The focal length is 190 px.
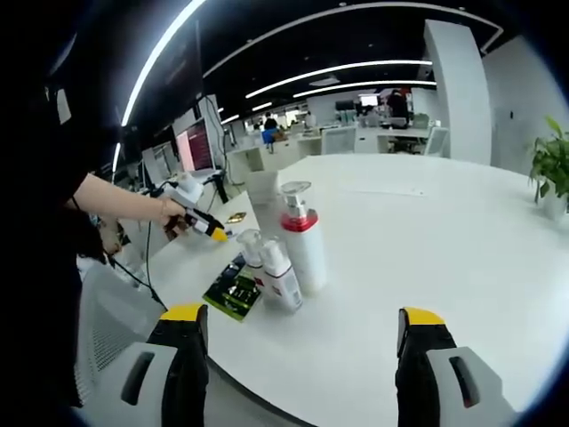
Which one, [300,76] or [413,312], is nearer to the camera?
[413,312]

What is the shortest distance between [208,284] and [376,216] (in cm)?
40.9

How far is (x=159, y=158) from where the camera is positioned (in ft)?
11.974

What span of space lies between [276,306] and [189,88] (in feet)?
2.360

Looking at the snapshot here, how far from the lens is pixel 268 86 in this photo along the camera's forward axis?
13.650ft

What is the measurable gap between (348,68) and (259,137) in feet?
11.160

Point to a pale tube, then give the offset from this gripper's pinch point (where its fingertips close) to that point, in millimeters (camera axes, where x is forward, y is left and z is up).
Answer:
(283, 281), offset (90, 25, -18)

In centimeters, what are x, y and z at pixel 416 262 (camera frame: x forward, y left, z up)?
(27.1, -21.2, -7.3)

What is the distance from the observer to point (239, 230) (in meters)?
0.506

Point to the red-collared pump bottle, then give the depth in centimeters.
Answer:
[302,237], 21.8 centimeters

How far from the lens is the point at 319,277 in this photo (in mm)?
259

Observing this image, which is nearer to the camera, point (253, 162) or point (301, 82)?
point (253, 162)

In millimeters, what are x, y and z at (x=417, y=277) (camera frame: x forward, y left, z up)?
(245, -197, -91)

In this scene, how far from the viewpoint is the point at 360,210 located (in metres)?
0.467

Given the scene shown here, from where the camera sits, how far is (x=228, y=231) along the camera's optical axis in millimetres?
507

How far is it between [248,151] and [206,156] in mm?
2941

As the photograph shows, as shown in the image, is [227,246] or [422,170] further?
[422,170]

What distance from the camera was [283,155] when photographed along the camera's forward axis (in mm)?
2782

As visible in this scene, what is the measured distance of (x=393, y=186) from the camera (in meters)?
0.559
